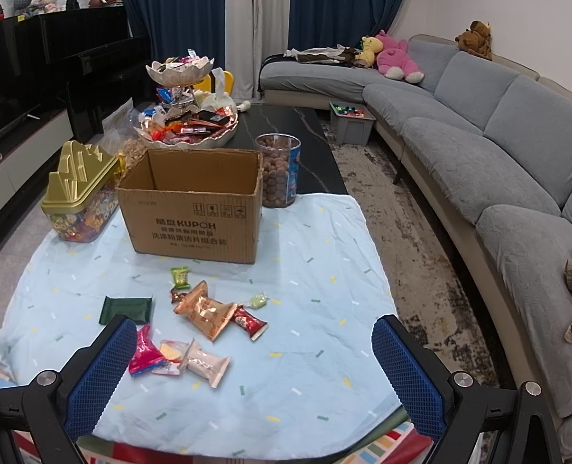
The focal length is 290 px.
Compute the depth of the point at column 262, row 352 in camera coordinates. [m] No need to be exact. about 0.39 meters
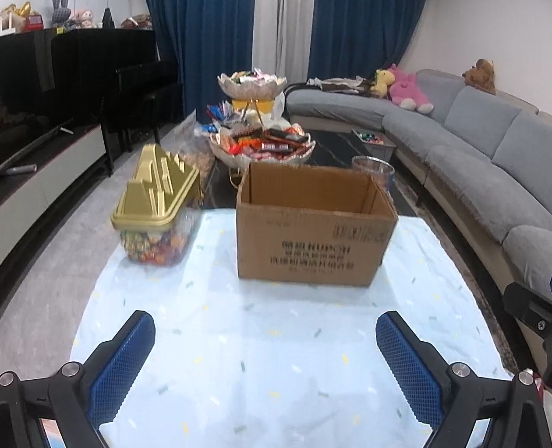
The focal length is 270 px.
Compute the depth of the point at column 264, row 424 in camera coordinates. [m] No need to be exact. about 0.26 meters
